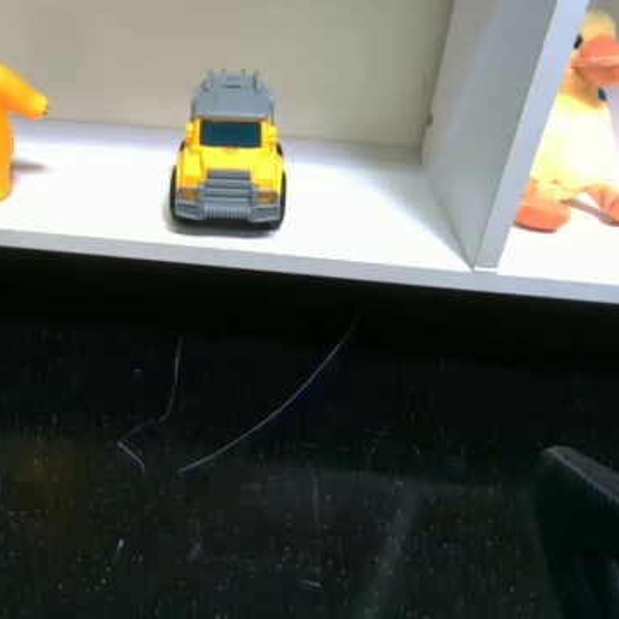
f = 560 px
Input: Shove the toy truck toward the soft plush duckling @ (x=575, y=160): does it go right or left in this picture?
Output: right
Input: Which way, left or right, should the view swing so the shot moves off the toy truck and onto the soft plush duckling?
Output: right
